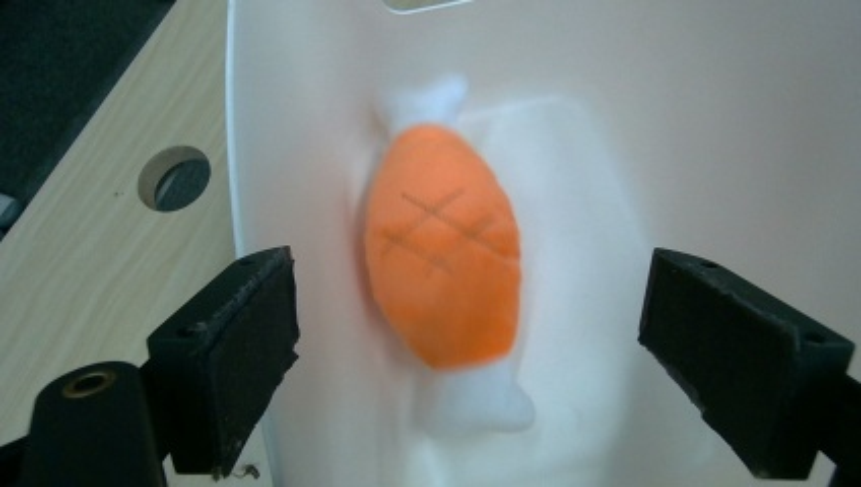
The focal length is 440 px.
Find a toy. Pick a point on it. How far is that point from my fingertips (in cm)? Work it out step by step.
Where the fingertips would meet: pixel (468, 273), depth ≈ 11.4 cm
Toy: pixel (445, 248), depth ≈ 20.3 cm
Forward = object depth − fingertip depth = 20.3 − 11.4 = 8.9 cm
Right of the fingertips ≈ -0.3 cm
Down from the fingertips ≈ -0.5 cm
Total distance = √(forward² + right² + down²) = √(8.9² + (-0.3)² + (-0.5)²) = 8.9 cm
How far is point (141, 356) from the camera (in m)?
0.25
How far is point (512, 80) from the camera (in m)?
0.28
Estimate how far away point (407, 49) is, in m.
0.26
